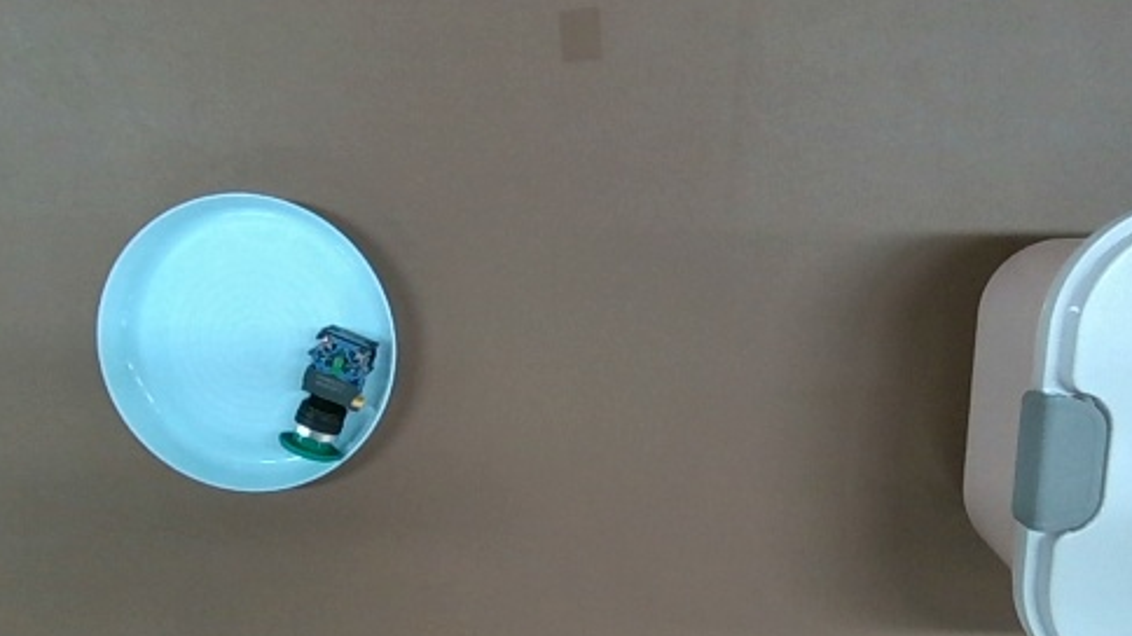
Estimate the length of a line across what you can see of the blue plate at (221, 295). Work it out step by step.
Real size ≈ 18.4 cm
Opposite edges: (246, 195), (246, 489)
Size in pixels = 489 - 195 = 294 px
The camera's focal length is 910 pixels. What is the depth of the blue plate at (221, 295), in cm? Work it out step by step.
Distance from the camera = focal length * real size / size in pixels = 910 * 18.4 / 294 = 57.0 cm
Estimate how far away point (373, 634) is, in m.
0.602
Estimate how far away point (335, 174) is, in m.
0.553
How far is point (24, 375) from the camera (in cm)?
58.1
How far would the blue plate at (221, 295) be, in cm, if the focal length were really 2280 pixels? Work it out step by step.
Distance from the camera = focal length * real size / size in pixels = 2280 * 18.4 / 294 = 142.7 cm
